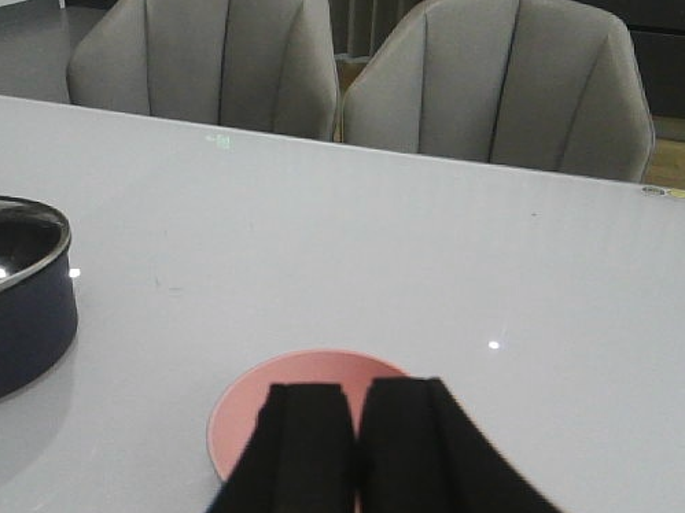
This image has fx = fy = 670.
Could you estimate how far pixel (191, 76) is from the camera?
Roughly 1.228m.
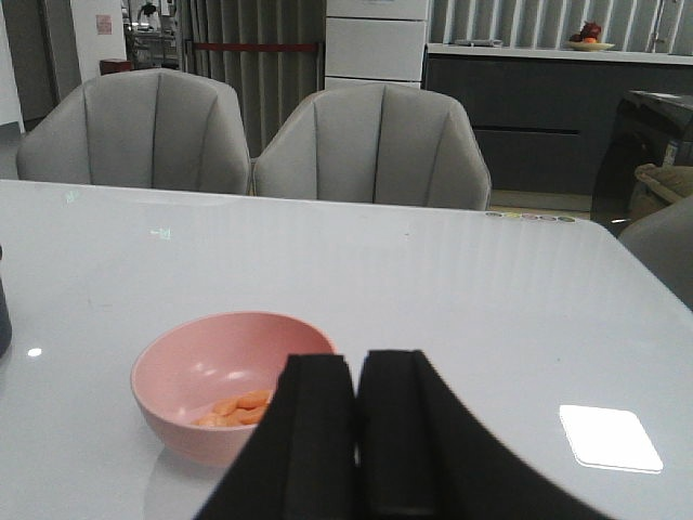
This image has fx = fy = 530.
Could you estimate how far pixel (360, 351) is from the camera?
Roughly 0.485m.
